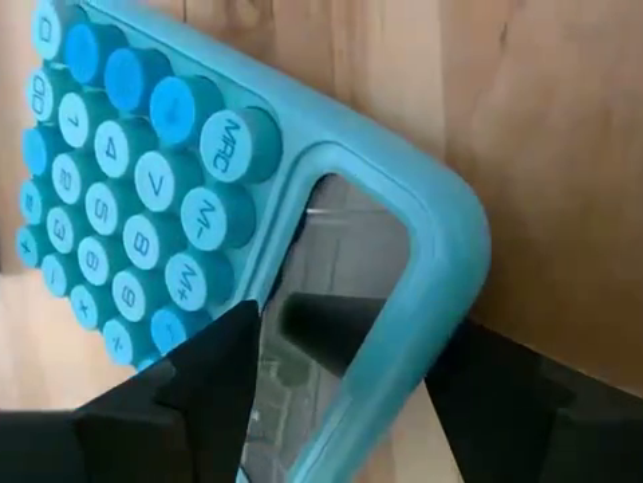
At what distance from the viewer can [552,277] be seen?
0.09 meters

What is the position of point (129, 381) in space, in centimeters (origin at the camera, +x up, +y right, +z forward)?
(-2.1, -2.9, 6.4)

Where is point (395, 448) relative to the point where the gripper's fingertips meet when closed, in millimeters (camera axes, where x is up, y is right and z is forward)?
(-37, 15, 10)

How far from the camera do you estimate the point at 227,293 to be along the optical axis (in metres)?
0.11

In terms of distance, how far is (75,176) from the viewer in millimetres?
128

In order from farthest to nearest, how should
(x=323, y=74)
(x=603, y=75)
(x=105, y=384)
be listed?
1. (x=105, y=384)
2. (x=323, y=74)
3. (x=603, y=75)

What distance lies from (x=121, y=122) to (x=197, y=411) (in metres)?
0.09

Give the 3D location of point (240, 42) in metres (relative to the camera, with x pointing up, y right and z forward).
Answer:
(0.055, -0.023, 0.120)

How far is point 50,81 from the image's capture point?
0.416ft

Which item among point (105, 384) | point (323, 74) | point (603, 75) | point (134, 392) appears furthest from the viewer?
point (105, 384)

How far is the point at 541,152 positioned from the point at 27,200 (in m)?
0.16

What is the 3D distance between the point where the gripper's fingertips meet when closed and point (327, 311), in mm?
14

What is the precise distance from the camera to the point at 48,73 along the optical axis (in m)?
0.13

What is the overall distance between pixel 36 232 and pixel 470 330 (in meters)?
0.15

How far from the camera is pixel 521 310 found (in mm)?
96

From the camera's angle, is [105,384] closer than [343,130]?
No

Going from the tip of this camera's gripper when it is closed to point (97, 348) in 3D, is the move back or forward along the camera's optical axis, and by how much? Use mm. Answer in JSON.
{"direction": "forward", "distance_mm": 85}

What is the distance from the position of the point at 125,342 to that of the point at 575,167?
126 millimetres

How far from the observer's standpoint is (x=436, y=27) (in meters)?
0.09

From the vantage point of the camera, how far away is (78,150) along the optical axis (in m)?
0.13

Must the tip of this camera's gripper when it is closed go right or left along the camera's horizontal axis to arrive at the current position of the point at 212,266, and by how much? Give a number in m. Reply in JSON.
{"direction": "left", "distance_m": 0.032}

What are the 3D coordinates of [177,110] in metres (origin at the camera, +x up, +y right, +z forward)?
(0.031, -0.034, 0.100)

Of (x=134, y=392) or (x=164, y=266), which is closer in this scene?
(x=134, y=392)

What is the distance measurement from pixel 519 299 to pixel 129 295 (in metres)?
0.10

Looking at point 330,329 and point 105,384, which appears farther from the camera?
point 105,384

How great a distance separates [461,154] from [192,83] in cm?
6.3

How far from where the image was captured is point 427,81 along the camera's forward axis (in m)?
0.10
